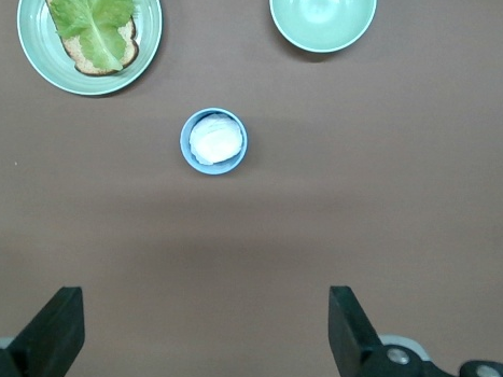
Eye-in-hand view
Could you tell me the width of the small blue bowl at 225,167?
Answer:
9.0cm
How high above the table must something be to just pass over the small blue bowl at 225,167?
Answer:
3.7cm
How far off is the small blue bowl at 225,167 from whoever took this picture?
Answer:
57.0cm
